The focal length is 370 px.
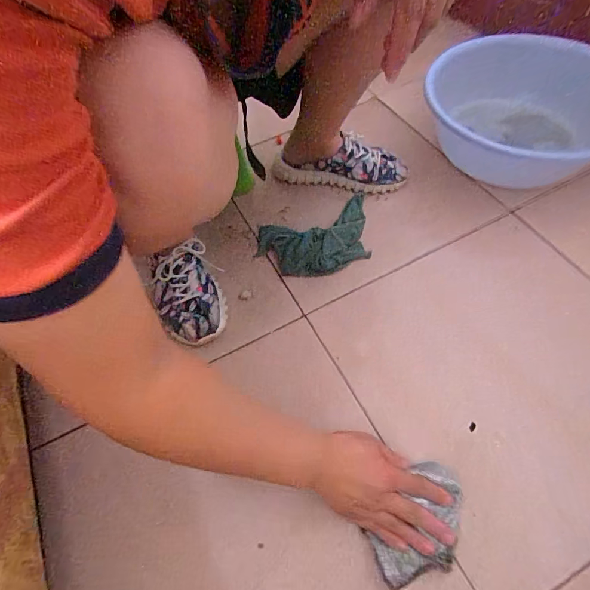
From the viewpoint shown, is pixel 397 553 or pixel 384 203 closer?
pixel 397 553

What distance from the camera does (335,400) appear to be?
1.585 feet

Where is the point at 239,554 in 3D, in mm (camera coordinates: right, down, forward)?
(-62, 290, 416)

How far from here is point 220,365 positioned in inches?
20.03

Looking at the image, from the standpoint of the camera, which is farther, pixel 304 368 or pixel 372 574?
pixel 304 368

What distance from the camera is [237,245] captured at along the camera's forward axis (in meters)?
0.64

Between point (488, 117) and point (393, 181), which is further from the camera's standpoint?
point (488, 117)

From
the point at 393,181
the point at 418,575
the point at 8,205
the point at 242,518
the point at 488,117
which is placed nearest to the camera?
the point at 8,205

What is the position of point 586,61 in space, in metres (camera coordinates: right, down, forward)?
(0.500, -0.400, 0.638)

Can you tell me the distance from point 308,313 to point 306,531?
0.905 feet

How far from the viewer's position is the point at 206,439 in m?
0.41

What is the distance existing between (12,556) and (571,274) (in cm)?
76.4

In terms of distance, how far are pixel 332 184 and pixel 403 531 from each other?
54.2 cm

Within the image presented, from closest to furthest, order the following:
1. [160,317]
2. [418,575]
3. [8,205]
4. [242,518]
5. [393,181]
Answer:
[8,205] → [418,575] → [242,518] → [160,317] → [393,181]

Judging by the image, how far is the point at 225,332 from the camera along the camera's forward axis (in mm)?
543

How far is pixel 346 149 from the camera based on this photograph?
62.4 cm

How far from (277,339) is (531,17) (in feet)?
2.71

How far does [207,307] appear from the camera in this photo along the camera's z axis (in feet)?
1.77

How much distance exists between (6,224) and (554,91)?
875mm

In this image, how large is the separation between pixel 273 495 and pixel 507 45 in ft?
3.07

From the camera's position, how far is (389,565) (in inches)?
15.45

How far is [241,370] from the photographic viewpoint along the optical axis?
1.668ft

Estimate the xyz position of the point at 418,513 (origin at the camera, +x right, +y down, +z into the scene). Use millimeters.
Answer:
(133, 236, 400)
